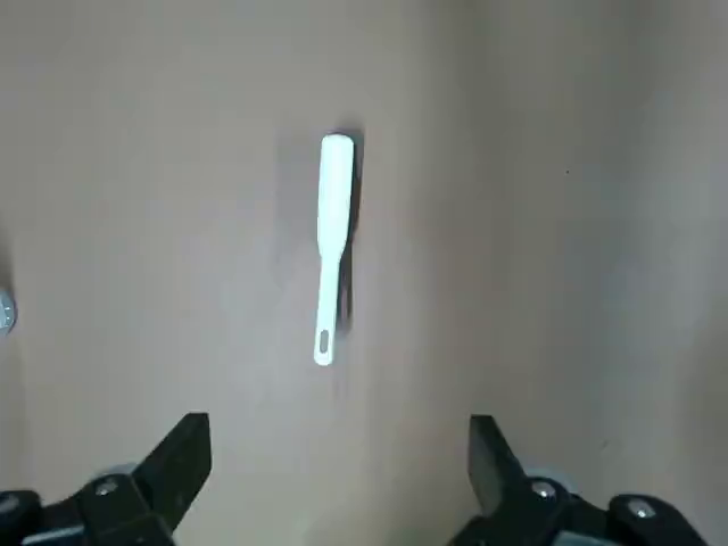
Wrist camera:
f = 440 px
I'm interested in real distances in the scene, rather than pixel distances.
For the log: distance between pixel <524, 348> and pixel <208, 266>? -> 44.4 cm
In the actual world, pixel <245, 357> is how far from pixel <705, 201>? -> 65.0 cm
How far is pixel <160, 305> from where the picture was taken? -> 59.9 cm
